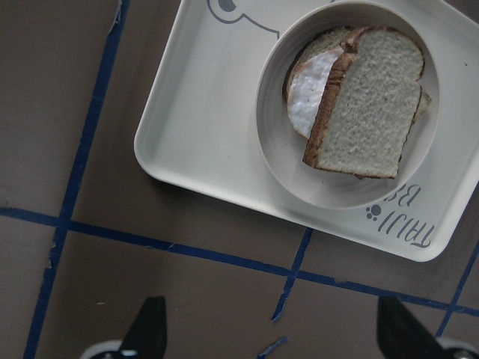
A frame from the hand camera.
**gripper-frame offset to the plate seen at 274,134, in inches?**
right 0.8, up 3.2, forward 8.7

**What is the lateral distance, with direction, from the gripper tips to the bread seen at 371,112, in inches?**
right 4.1

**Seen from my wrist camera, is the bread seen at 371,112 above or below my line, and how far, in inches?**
up 4.0

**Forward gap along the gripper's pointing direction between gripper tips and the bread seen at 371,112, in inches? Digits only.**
6.7

